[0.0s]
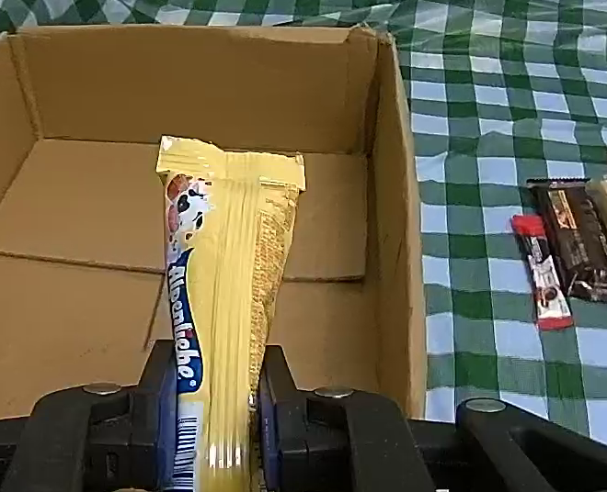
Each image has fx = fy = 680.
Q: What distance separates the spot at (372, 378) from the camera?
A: 369 millimetres.
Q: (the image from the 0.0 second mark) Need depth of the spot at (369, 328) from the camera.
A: 395 millimetres.
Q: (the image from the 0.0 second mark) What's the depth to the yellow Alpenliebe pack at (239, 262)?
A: 143 millimetres.
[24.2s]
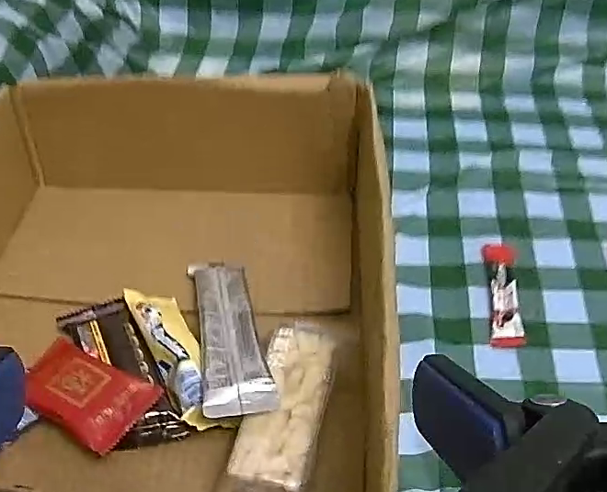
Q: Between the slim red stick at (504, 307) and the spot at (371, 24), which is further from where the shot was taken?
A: The spot at (371, 24).
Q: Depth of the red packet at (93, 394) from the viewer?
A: 360 millimetres.
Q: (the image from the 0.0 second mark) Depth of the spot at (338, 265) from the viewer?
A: 429 millimetres.
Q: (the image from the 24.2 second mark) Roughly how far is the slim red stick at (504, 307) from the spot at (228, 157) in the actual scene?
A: 237 millimetres.
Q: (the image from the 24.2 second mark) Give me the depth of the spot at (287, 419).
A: 353 millimetres.
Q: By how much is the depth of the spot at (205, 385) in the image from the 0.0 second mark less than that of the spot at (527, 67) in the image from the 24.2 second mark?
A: 578 millimetres.
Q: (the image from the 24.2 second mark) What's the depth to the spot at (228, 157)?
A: 529 millimetres.
